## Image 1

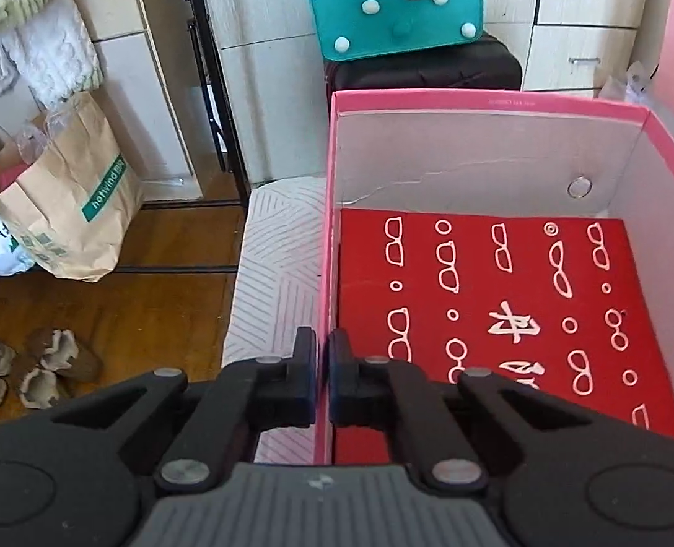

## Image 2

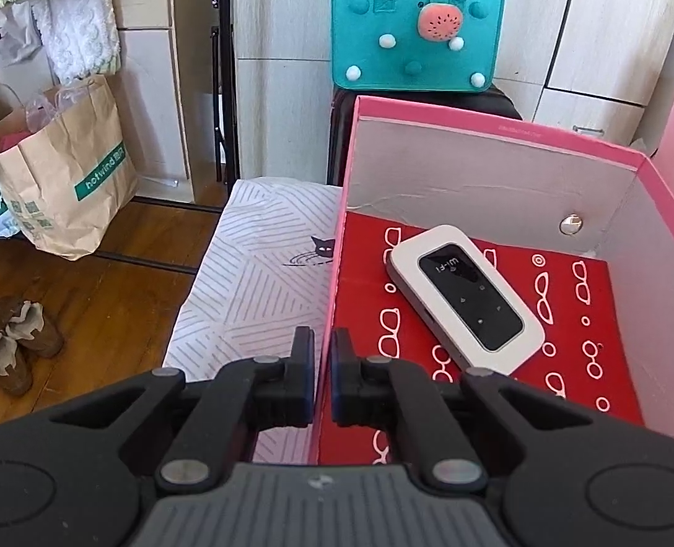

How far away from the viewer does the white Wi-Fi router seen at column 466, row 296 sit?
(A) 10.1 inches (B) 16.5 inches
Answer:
(A) 10.1 inches
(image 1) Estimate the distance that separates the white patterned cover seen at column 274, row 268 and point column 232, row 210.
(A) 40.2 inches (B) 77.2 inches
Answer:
(A) 40.2 inches
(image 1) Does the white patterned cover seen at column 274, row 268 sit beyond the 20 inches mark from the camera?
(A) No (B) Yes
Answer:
(A) No
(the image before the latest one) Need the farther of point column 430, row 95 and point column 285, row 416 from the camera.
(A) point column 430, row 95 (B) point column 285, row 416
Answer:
(A) point column 430, row 95
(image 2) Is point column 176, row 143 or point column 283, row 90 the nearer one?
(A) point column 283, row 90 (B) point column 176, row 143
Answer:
(A) point column 283, row 90
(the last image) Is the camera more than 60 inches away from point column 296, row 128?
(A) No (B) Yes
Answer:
(A) No
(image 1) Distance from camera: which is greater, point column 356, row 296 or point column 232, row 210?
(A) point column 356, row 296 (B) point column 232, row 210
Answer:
(B) point column 232, row 210
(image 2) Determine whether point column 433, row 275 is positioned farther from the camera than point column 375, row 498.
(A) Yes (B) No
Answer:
(A) Yes
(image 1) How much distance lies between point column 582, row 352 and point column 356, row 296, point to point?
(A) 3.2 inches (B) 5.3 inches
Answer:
(B) 5.3 inches
